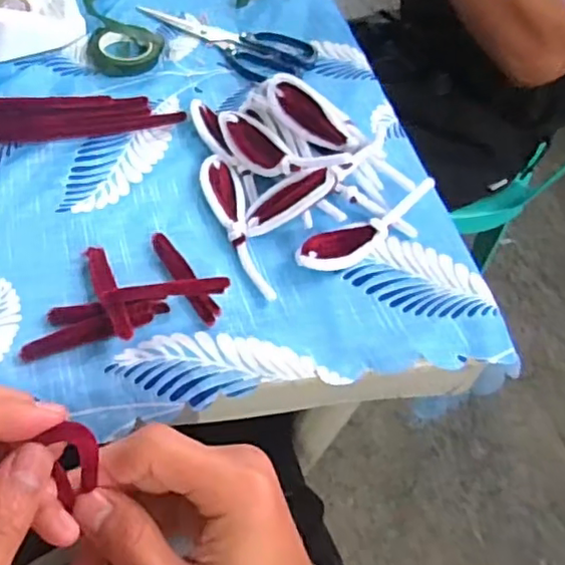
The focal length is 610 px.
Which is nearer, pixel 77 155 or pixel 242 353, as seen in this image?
pixel 242 353

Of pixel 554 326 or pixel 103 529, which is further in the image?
pixel 554 326

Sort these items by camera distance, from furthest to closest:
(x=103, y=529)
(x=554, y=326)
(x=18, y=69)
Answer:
(x=554, y=326)
(x=18, y=69)
(x=103, y=529)

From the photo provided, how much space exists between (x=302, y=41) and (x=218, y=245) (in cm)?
26.1

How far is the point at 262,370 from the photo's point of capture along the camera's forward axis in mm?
362

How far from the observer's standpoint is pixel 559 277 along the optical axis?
135.1 centimetres

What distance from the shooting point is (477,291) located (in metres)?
0.434

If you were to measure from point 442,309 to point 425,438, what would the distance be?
757 millimetres

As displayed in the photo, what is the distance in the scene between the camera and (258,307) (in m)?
0.390

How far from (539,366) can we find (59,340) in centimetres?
110.3

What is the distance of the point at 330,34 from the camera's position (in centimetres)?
57.9

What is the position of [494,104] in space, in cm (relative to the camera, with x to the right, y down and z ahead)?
(25.3, -21.8, 75.7)

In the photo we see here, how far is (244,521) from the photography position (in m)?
0.250

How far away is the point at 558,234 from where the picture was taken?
1.472m

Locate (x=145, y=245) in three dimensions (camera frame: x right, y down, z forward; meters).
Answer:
(-0.093, -0.025, 0.401)

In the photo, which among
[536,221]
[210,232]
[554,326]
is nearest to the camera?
[210,232]

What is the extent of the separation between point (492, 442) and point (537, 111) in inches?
23.49

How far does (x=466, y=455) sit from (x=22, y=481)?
1013 millimetres

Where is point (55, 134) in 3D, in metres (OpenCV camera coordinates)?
(-0.177, -0.115, 0.445)

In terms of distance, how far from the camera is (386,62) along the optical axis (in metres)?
0.899

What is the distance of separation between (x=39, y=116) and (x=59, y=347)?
19.5cm

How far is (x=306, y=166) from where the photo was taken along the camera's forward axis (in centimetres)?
41.9
